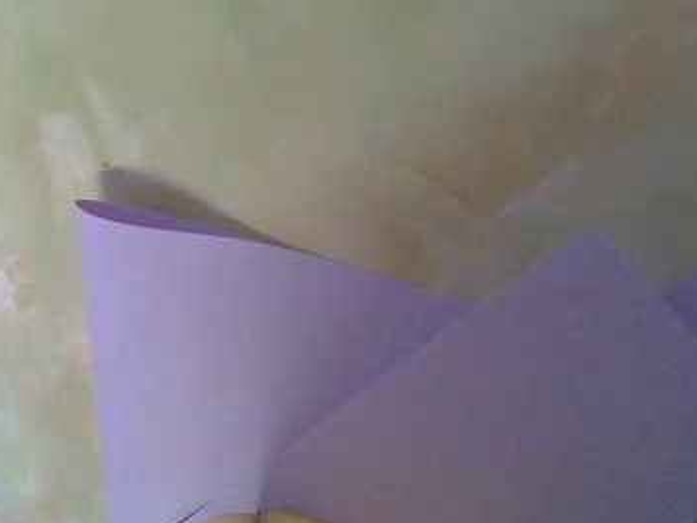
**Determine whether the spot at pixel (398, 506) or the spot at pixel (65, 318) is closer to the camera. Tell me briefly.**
It's the spot at pixel (398, 506).

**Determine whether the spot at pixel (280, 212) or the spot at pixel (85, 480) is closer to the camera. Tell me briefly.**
It's the spot at pixel (280, 212).

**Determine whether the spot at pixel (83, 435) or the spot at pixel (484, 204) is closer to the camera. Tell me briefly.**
It's the spot at pixel (484, 204).

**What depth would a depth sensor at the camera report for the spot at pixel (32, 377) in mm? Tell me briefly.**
Roughly 128 millimetres.

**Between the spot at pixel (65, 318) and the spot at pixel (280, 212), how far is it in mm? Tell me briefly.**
Straight line: 53 millimetres.

